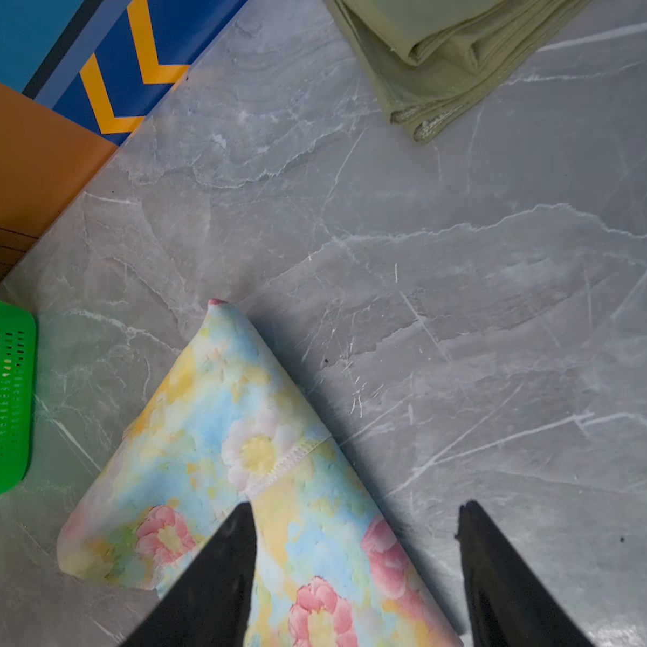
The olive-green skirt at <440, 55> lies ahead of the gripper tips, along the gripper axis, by 20.0cm.
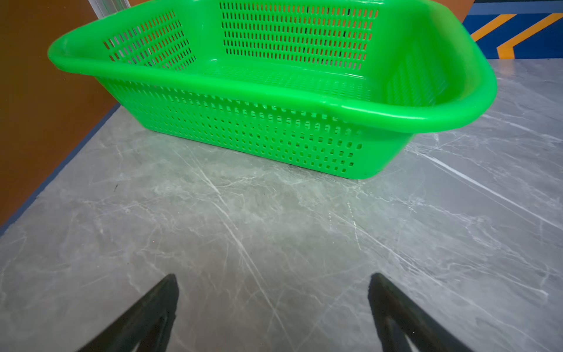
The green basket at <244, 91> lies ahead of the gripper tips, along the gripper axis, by 7.0cm.
